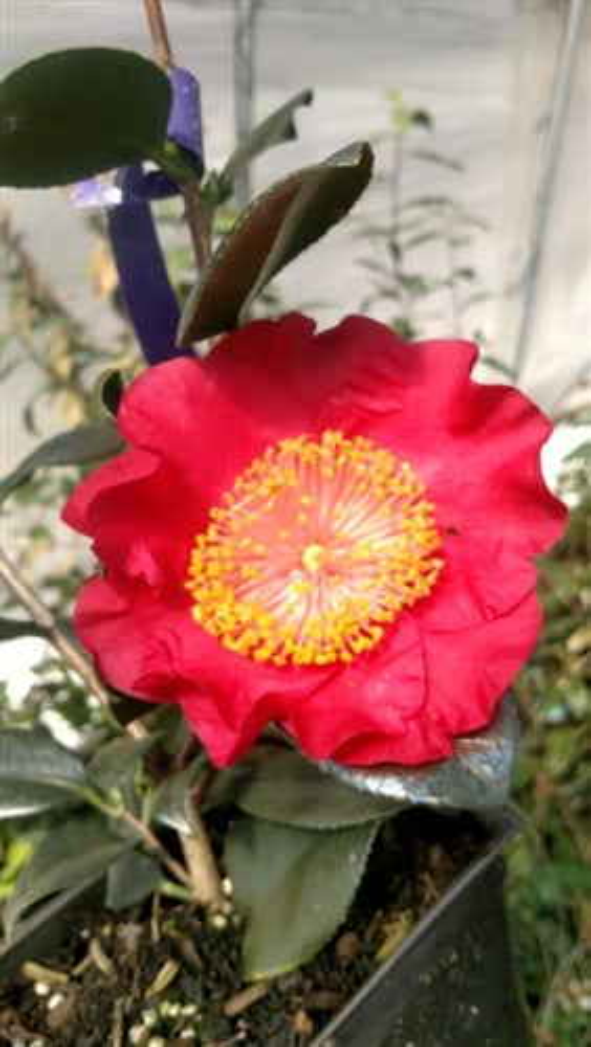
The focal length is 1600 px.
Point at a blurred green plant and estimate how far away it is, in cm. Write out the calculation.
Position in the image: (420, 233)
Endpoints: (399, 91), (420, 333)
Apparent size = √((420 - 399)² + (333 - 91)²) = 243 px
True size ≈ 10.6 cm
Distance = focal length × true size / apparent size = 1600 × 10.6 / 243 = 69.8 cm
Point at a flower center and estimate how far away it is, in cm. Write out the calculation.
Position in the image: (315, 551)
Endpoints: (204, 627), (418, 482)
Apparent size = √((418 - 204)² + (627 - 482)²) = 258 px
True size ≈ 5.1 cm
Distance = focal length × true size / apparent size = 1600 × 5.1 / 258 = 31.6 cm
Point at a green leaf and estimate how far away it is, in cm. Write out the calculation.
Position in the image: (273, 239)
Endpoints: (179, 344), (365, 143)
Apparent size = √((365 - 179)² + (344 - 143)²) = 274 px
True size ≈ 4.9 cm
Distance = focal length × true size / apparent size = 1600 × 4.9 / 274 = 28.6 cm
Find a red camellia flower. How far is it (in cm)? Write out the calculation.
Position in the image: (321, 541)
Endpoints: (99, 558), (564, 520)
Apparent size = √((564 - 99)² + (558 - 520)²) = 467 px
True size ≈ 9.1 cm
Distance = focal length × true size / apparent size = 1600 × 9.1 / 467 = 31.2 cm
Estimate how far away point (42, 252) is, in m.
0.540
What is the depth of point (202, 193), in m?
0.317
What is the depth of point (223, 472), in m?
0.315
